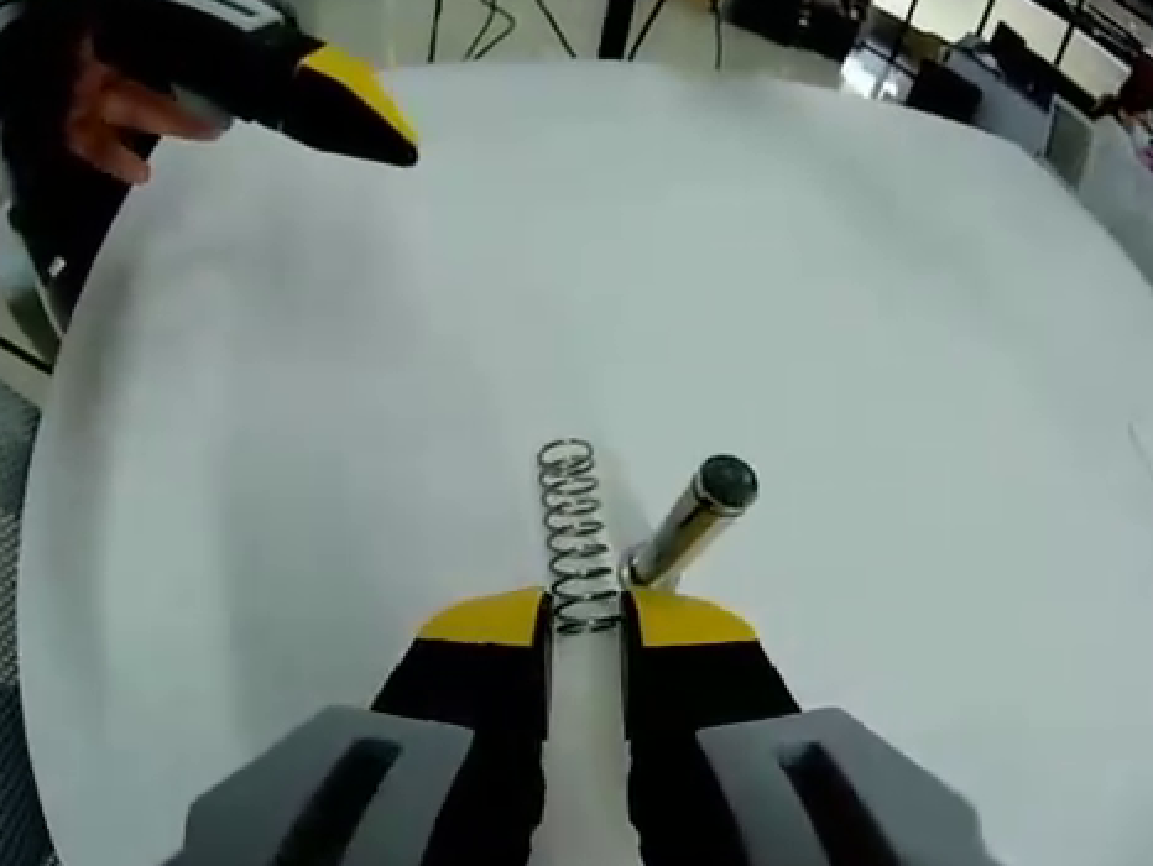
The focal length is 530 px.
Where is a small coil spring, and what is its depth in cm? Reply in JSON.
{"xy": [582, 565], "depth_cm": 12.8}
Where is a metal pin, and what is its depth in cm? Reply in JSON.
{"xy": [726, 486], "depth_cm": 8.5}
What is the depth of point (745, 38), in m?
3.63
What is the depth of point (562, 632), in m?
0.12
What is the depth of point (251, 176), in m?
0.23
